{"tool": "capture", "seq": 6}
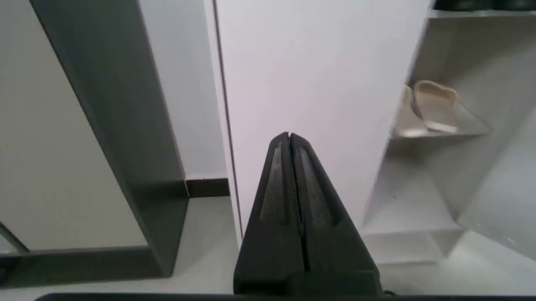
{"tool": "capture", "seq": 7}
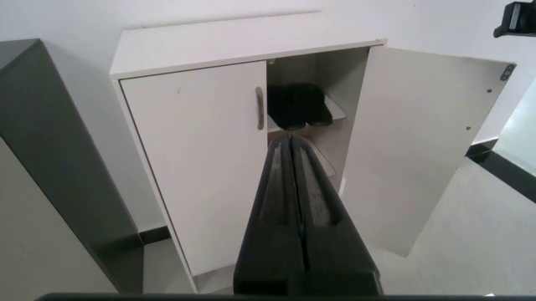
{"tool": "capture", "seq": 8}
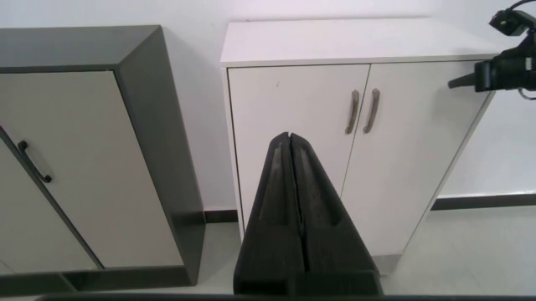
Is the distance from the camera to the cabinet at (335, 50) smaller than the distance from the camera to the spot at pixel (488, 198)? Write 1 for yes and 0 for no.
1
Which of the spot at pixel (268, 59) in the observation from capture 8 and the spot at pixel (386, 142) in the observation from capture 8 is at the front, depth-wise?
spot at pixel (268, 59) in the observation from capture 8
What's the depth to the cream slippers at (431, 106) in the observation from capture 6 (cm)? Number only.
55.4
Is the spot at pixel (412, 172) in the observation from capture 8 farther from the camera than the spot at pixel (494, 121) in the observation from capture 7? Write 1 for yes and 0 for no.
0
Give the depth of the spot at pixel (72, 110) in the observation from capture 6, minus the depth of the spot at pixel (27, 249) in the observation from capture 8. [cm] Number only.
-40.3
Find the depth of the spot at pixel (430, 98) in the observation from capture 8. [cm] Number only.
52.3
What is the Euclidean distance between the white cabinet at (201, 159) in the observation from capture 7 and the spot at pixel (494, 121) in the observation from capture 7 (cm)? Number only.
147.2
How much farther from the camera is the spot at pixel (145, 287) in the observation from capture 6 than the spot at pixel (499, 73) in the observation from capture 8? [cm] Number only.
22.6
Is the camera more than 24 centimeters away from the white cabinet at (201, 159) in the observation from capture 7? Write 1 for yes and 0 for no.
1
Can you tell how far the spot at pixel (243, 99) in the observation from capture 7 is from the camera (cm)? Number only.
51.6
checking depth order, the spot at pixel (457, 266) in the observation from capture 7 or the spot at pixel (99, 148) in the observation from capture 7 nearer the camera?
spot at pixel (99, 148) in the observation from capture 7
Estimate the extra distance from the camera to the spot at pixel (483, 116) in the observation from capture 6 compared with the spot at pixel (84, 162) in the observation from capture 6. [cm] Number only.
10.3
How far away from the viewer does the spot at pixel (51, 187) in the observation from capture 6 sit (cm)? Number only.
45.8
